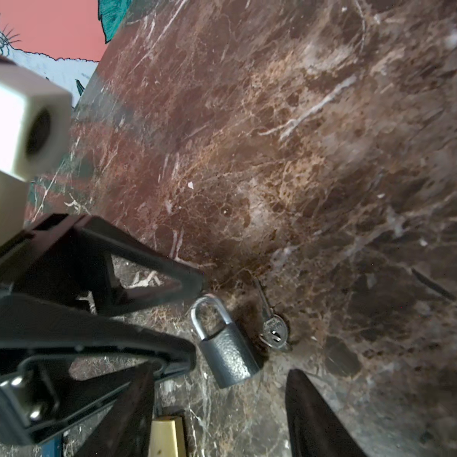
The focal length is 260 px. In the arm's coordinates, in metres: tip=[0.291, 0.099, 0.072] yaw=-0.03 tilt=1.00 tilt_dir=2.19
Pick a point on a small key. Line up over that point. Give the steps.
Small key: pixel (274, 337)
Spot straight below the gripper: (292, 361)
Offset right in the image ~ -0.009 m
Offset up in the image ~ 0.012 m
Image right, in the arm's axes = (cos(yaw), sin(yaw)) = (cos(-0.03), sin(-0.03)) = (1.000, -0.030)
Image up, in the arm's axes = (-sin(yaw), cos(yaw)) = (0.030, 1.000)
Move = offset right * image right + offset up * image up = -0.009 * (1.000, -0.030) + 0.012 * (0.030, 1.000) = (-0.009, 0.012) m
New position = tip + move = (0.291, 0.099) + (-0.009, 0.012) = (0.282, 0.111) m
Length of the move = sqrt((-0.009)**2 + 0.012**2) = 0.015 m
Lined up before moving (within 0.02 m)? 0.015 < 0.02, so yes
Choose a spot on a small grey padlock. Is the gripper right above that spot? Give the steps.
Small grey padlock: pixel (234, 360)
Spot straight below the gripper: (292, 361)
Offset right in the image ~ -0.027 m
Offset up in the image ~ -0.001 m
Image right, in the arm's axes = (cos(yaw), sin(yaw)) = (cos(-0.03), sin(-0.03)) = (1.000, -0.030)
Image up, in the arm's axes = (-sin(yaw), cos(yaw)) = (0.030, 1.000)
Move = offset right * image right + offset up * image up = -0.027 * (1.000, -0.030) + (-0.001) * (0.030, 1.000) = (-0.027, 0.000) m
New position = tip + move = (0.291, 0.099) + (-0.027, 0.000) = (0.264, 0.099) m
Length of the move = sqrt((-0.027)**2 + 0.000**2) = 0.027 m
Lined up (within 0.02 m)? 0.027 >= 0.02, so no
